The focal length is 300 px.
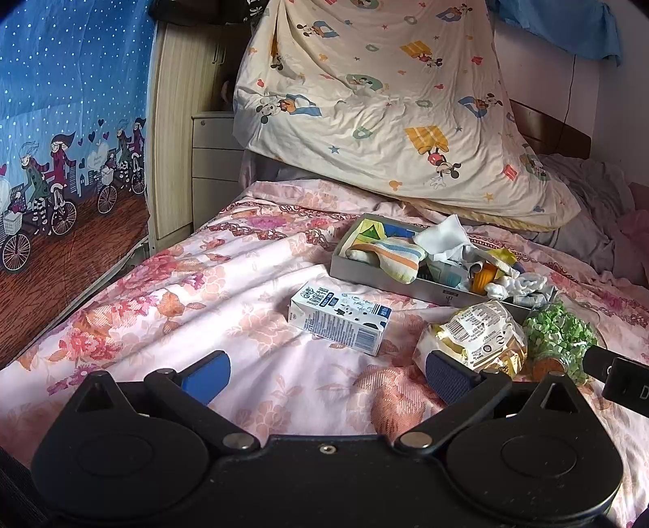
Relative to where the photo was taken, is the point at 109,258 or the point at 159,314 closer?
the point at 159,314

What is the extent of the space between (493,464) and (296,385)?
24.6cm

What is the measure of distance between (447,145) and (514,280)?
48.5cm

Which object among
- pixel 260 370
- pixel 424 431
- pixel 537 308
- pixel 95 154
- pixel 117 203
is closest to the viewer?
pixel 424 431

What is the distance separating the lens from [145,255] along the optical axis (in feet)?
3.418

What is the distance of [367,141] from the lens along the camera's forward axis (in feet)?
2.399

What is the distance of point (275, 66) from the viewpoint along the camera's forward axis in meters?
0.793

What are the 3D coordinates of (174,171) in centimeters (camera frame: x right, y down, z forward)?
(-62.7, -44.6, 106.5)

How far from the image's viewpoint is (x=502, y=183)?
0.684m

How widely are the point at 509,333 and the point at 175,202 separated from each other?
1.257m

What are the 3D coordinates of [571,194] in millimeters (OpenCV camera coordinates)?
(749, -267, 685)

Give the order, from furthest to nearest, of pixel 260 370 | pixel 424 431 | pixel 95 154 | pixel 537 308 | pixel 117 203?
1. pixel 117 203
2. pixel 95 154
3. pixel 537 308
4. pixel 260 370
5. pixel 424 431

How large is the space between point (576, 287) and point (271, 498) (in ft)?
2.655

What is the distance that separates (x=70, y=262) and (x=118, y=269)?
23.1 centimetres

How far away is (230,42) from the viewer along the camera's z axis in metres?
1.002

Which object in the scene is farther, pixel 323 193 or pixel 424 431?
pixel 323 193

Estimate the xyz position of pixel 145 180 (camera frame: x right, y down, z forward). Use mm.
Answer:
(-675, -371, 930)

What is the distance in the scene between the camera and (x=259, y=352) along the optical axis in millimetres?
307

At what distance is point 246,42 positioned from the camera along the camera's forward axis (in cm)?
102.4

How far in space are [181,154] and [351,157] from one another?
780mm

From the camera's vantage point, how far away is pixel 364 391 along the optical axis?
10.88 inches

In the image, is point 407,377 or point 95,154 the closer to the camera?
point 407,377

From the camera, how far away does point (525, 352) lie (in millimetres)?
318
